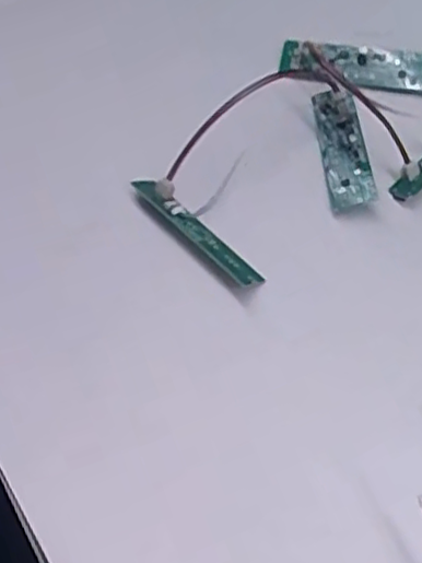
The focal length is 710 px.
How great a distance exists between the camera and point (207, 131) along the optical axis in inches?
13.82

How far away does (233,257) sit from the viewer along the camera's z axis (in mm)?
338

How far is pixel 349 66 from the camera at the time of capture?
0.404 metres

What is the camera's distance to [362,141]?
367 mm

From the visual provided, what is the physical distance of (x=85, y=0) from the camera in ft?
1.464

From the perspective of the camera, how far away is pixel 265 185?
0.354 metres

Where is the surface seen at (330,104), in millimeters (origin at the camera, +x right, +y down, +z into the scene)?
(65, -95, 386)

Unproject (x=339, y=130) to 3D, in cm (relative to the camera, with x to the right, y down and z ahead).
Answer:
(6.7, -7.8, 37.2)

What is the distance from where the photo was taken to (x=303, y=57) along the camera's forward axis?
1.336ft

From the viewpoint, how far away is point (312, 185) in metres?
0.356

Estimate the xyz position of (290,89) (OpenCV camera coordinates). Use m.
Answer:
(0.042, -0.100, 0.375)

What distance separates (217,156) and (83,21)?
15.3 centimetres

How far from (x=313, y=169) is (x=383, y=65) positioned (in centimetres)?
9.1

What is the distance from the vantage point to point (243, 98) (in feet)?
1.146
